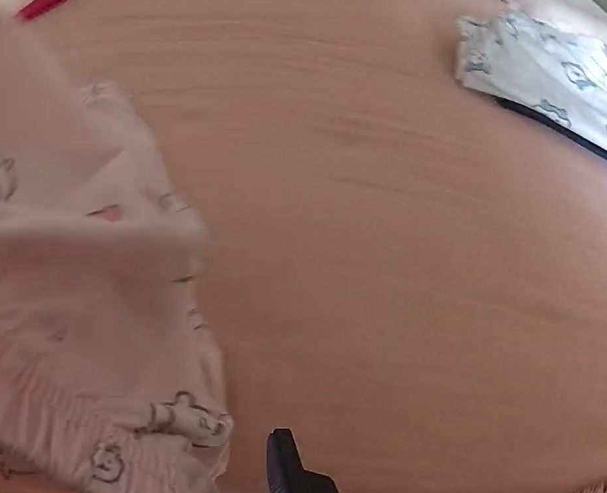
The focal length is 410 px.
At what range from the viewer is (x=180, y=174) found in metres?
0.26

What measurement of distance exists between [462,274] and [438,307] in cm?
3.2

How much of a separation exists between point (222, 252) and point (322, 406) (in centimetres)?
10.3

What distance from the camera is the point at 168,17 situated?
0.42 metres

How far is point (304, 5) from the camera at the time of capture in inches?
18.49

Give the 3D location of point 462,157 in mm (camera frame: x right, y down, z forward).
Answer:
(133, -77, 315)

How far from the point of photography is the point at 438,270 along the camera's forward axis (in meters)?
0.24

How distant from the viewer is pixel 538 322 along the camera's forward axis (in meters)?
0.24

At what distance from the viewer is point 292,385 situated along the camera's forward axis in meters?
0.19

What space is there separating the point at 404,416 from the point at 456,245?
0.12 meters

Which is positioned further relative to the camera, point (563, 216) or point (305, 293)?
point (563, 216)

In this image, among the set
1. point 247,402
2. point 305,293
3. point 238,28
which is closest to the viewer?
point 247,402

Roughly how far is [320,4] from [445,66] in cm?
18.5

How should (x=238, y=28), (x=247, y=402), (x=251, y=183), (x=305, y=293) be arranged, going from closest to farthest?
(x=247, y=402) < (x=305, y=293) < (x=251, y=183) < (x=238, y=28)

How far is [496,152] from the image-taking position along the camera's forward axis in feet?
1.08

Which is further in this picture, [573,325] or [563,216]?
[563,216]

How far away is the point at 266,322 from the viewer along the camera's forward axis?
0.690ft

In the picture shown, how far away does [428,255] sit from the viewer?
0.25 meters

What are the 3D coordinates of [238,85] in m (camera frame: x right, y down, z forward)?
(-0.050, -0.142, 0.333)

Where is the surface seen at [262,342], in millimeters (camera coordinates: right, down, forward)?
(-21, 49, 204)

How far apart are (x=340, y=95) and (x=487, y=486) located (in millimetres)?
309

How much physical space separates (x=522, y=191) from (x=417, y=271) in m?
0.15

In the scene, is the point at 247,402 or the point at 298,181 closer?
the point at 247,402
